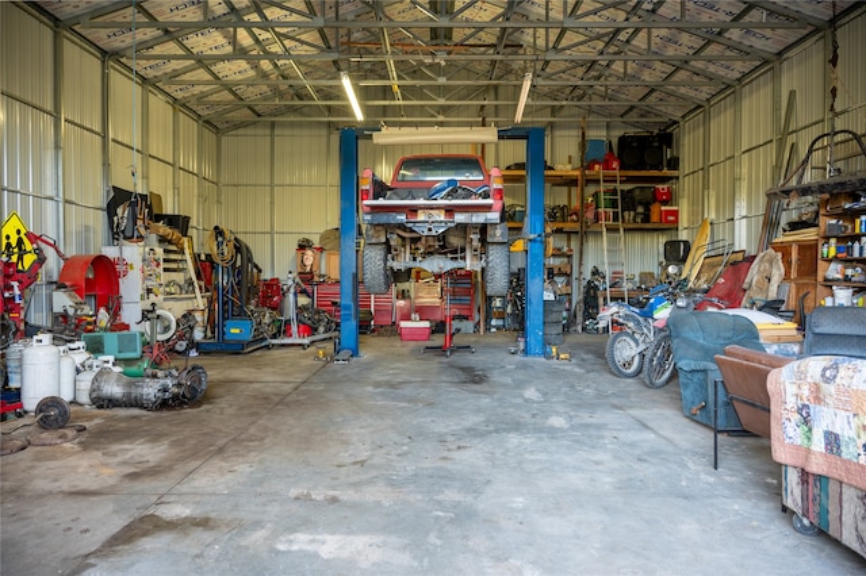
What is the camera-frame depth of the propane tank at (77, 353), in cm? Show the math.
Opposite edges: (68, 342), (80, 366)
True span across the line of sight ≈ 28.0 cm
Span in the image = √((80 − 68)² + (366 − 342)²) = 27 px
Focal length ≈ 530 px
Distance from the camera = focal length × true span ÷ span in the image = 530 × 28.0 ÷ 27 = 549.6 cm
